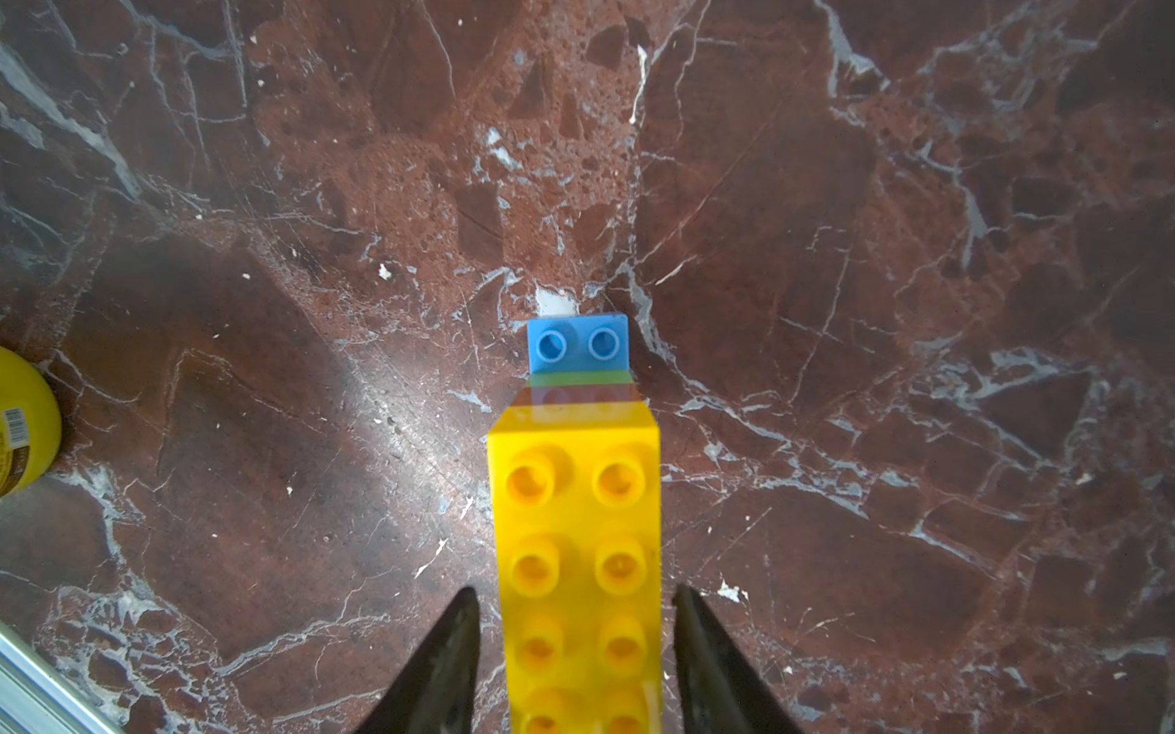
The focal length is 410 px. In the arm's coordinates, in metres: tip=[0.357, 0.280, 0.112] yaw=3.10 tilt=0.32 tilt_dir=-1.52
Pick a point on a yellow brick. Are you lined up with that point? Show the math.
Yellow brick: at (573, 457)
Where the gripper would land: (577, 605)
Gap right in the image ≈ 0.000 m
Gap up in the image ≈ 0.038 m
Image right, in the arm's axes = (cos(yaw), sin(yaw)) = (cos(3.10), sin(3.10)) = (-0.999, 0.042)
Image up, in the arm's axes = (-sin(yaw), cos(yaw)) = (-0.042, -0.999)
Move = gap right × image right + gap up × image up = 0.000 × (-0.999, 0.042) + 0.038 × (-0.042, -0.999) = (-0.002, -0.038) m
Target = tip + move = (0.357, 0.280) + (-0.002, -0.038) = (0.355, 0.242) m
Distance to move = √((-0.002)² + (-0.038)²) = 0.038 m
Lined up (within 0.02 m)? 0.038 ≥ 0.02, so no
